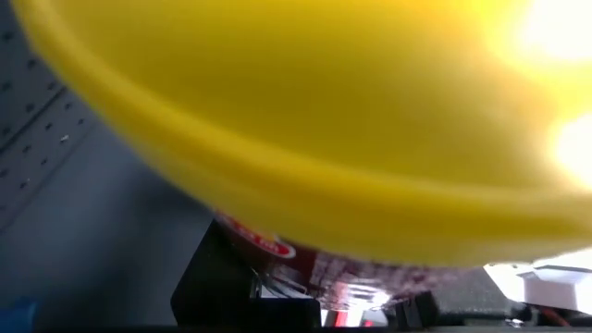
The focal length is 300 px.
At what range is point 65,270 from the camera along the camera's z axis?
247 mm

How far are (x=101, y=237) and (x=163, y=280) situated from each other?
2.70 inches

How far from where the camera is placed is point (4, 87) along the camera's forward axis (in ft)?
0.663

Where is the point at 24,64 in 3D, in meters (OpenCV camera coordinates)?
(-0.193, -0.076, 0.212)

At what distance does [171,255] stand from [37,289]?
4.01 inches

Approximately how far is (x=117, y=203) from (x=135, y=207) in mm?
18

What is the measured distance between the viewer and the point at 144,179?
29.4cm

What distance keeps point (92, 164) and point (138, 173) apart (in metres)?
0.044

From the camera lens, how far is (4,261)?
243 mm

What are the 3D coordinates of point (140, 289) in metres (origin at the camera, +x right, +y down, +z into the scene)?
(-0.130, 0.099, 0.250)

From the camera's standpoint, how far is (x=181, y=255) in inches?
10.54

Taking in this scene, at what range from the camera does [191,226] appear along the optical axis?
28.1 centimetres

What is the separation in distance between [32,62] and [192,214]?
168 millimetres

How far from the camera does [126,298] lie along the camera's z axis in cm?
24.5

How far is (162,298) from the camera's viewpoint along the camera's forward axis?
24.9cm

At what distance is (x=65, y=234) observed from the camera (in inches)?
10.20

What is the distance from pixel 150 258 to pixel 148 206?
49mm

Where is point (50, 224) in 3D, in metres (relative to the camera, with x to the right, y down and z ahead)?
(-0.214, 0.047, 0.261)
